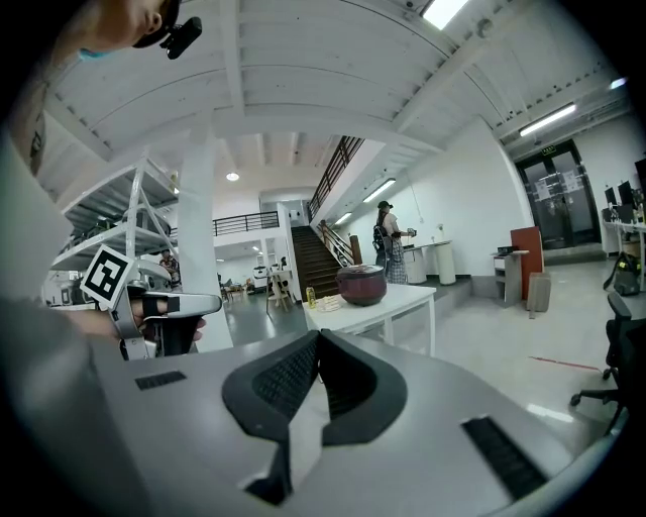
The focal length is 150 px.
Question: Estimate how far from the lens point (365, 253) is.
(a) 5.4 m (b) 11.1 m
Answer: a

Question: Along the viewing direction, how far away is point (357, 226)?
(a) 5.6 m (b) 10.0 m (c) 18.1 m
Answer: a

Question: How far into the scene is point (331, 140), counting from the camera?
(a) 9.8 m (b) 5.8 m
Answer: b

